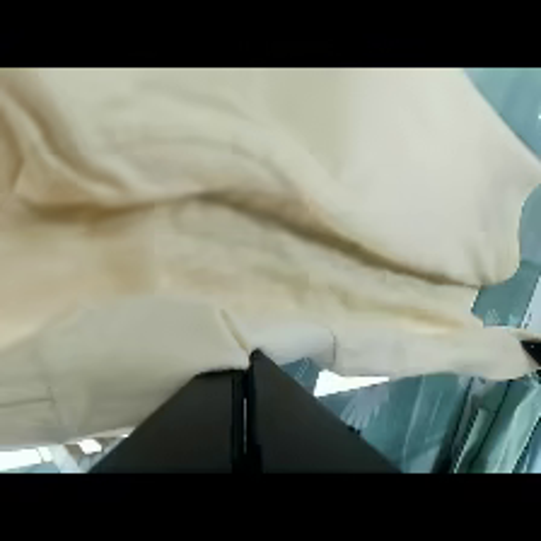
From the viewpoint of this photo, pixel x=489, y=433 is 34.6 in away.
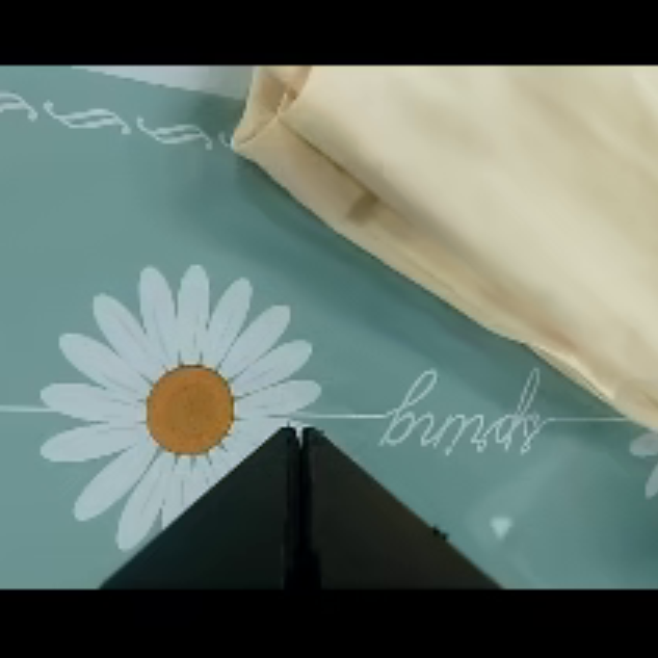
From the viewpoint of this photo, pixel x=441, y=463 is 14.4 in away.
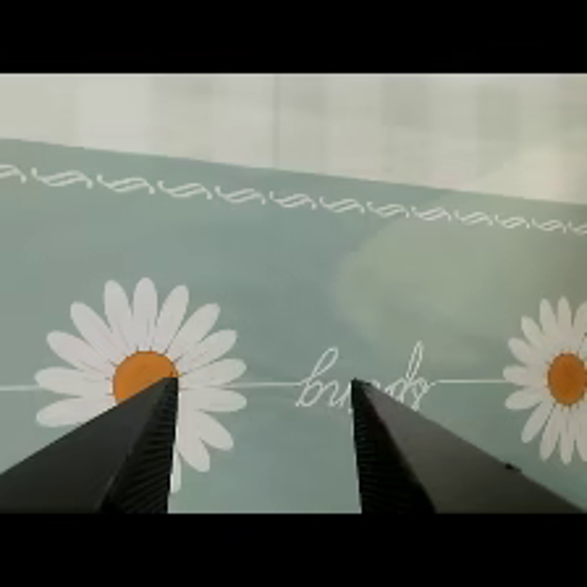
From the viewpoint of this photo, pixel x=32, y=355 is 13.2 in away.
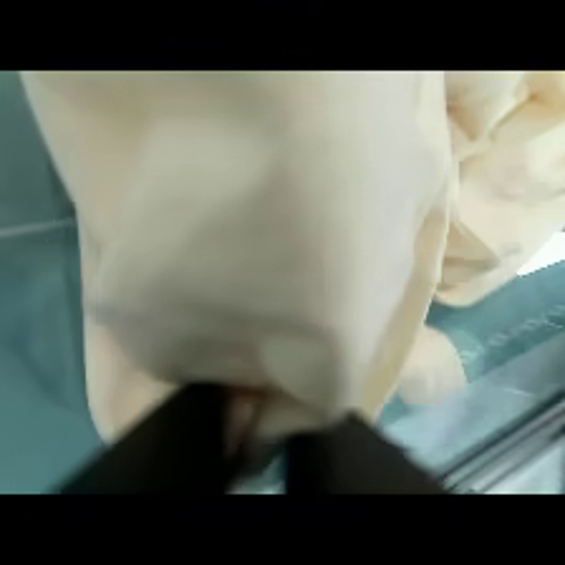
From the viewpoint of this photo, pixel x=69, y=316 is 7.6 in away.
